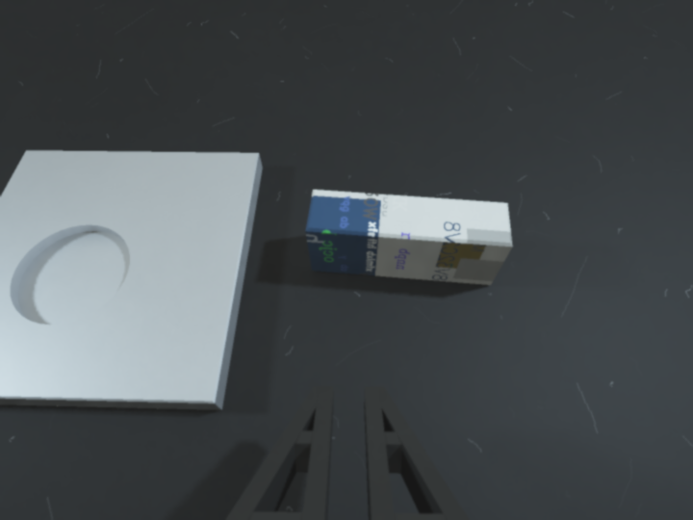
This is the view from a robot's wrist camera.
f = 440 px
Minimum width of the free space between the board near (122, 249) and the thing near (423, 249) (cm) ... 2.3cm
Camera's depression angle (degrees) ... 59 deg
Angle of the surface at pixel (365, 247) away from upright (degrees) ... 0 deg
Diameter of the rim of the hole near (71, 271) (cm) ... 3.7cm
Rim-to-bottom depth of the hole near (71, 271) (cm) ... 0.4cm
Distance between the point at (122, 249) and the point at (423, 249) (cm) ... 10.1cm
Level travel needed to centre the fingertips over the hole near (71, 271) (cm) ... 10.0cm
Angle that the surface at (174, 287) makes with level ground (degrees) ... 0 deg
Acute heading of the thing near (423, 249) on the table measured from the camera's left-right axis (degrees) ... 6 deg
